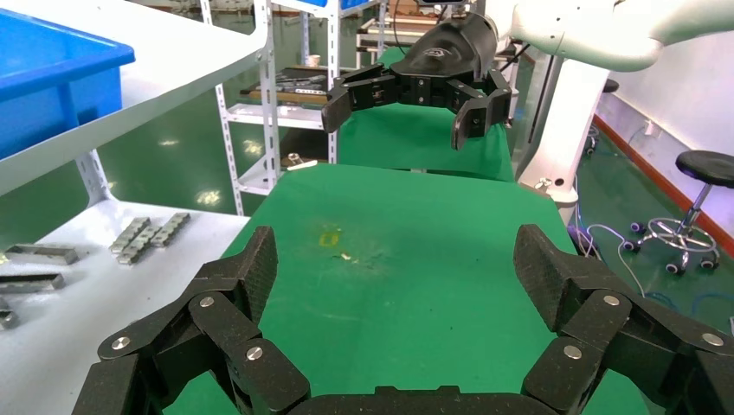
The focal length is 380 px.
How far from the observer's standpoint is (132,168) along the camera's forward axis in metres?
2.269

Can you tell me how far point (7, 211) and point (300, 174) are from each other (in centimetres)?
204.7

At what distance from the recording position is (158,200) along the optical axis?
2018 mm

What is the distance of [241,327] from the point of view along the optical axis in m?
0.096

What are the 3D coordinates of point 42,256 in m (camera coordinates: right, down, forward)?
(-0.532, 0.073, 0.610)

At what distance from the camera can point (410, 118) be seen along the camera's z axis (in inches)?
45.18

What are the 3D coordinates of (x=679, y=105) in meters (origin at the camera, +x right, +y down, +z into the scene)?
(1.847, -0.630, 2.208)

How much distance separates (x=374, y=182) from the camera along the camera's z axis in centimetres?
77.0

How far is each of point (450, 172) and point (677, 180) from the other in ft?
6.035

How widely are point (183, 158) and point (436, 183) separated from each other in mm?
2099

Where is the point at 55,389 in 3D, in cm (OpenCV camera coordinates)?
(-37.8, 21.5, 45.2)

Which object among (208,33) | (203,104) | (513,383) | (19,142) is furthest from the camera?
(203,104)

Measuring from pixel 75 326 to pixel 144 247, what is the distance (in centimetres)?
18.3

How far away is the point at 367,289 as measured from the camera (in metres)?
0.532

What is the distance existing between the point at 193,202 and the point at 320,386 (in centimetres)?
184.5

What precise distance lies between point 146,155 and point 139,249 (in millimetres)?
2061

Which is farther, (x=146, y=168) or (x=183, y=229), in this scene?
(x=146, y=168)

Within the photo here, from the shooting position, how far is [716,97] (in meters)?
1.992

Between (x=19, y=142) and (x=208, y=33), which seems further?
(x=208, y=33)

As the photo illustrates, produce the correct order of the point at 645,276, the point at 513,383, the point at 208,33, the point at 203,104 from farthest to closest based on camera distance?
the point at 203,104, the point at 645,276, the point at 208,33, the point at 513,383

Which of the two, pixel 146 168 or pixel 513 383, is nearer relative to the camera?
pixel 513 383

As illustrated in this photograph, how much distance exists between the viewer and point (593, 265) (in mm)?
125

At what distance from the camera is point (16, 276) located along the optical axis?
0.576 m
